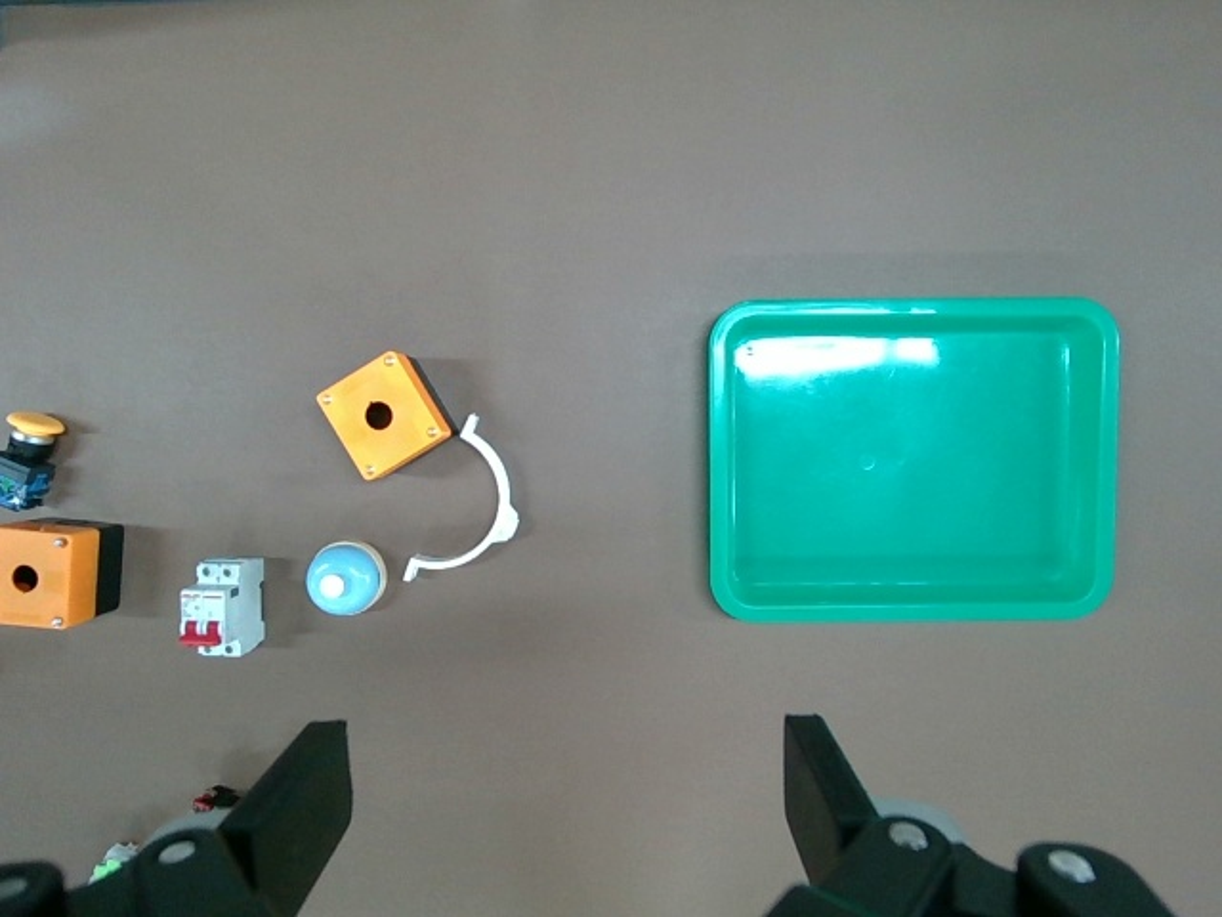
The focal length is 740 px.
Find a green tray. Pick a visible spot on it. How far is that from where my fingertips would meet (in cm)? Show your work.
Where the fingertips would meet: pixel (567, 730), depth: about 16.4 cm
Green tray: pixel (913, 449), depth: about 62.9 cm
Ahead = object depth - fingertip depth = 62.9 - 16.4 = 46.5 cm
Right of the fingertips: about 26.5 cm
Down from the fingertips: about -7.0 cm
Straight-line distance = sqrt(ahead^2 + right^2 + down^2) = sqrt(46.5^2 + 26.5^2 + (-7.0)^2) = 54.0 cm
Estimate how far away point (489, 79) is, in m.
0.613
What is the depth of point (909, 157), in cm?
61.0
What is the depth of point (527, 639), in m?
0.645
